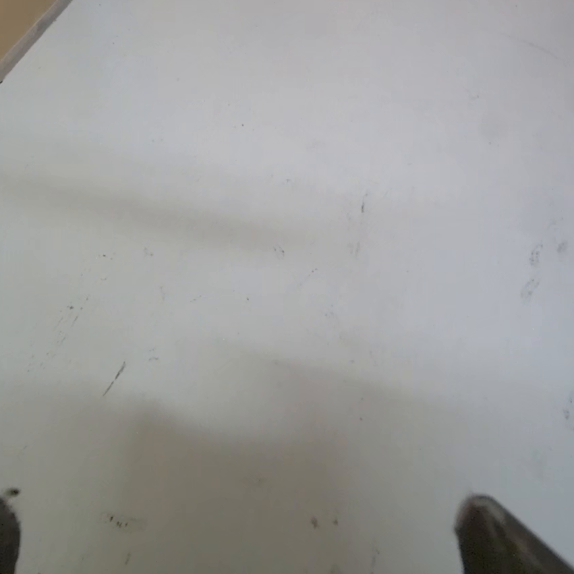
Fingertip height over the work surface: 0.05m
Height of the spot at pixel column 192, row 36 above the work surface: 0.00m
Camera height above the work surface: 0.16m
